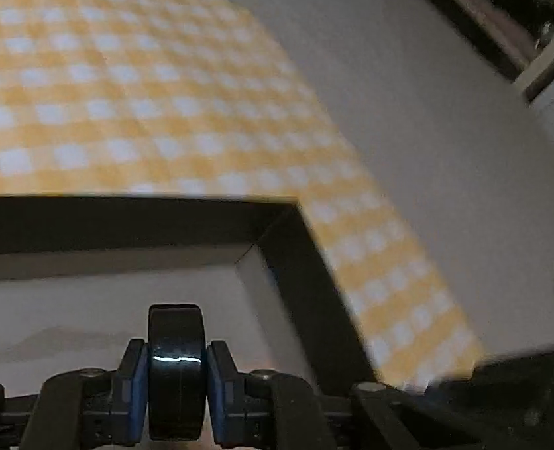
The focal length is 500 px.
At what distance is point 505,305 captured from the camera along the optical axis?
20.35 inches

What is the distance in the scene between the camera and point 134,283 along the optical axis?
0.852ft

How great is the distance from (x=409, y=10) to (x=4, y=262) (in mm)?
1146

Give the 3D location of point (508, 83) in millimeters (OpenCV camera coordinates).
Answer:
(654, -381, 1223)

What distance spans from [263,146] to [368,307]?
0.524 ft

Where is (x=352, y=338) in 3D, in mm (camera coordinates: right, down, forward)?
(39, 56, 240)

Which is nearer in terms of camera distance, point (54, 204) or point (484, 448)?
point (484, 448)

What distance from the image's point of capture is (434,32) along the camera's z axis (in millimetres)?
1107

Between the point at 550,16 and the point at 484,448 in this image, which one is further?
the point at 550,16

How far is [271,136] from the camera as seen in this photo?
0.437 metres

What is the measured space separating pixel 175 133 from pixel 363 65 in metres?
0.423

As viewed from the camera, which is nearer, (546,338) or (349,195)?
(349,195)

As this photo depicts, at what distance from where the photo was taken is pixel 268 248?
0.288 m

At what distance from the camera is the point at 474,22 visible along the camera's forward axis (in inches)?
51.00

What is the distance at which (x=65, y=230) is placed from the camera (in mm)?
206

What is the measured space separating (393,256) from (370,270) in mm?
44

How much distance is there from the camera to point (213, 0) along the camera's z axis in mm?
548
